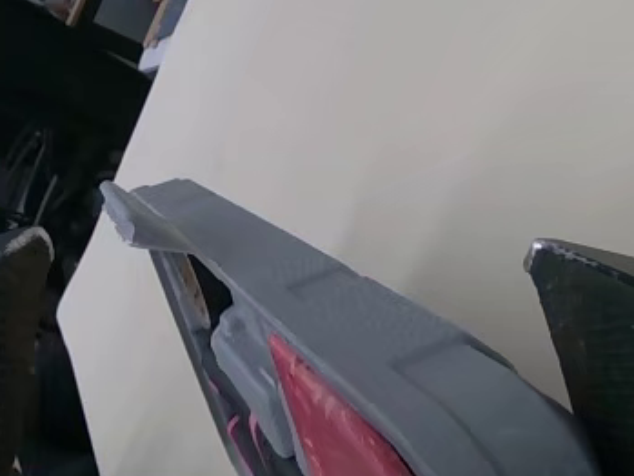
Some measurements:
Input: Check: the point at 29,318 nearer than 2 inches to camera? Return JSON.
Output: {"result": false}
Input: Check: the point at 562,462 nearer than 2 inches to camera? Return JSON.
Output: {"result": false}
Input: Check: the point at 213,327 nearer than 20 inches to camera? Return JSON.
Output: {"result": true}
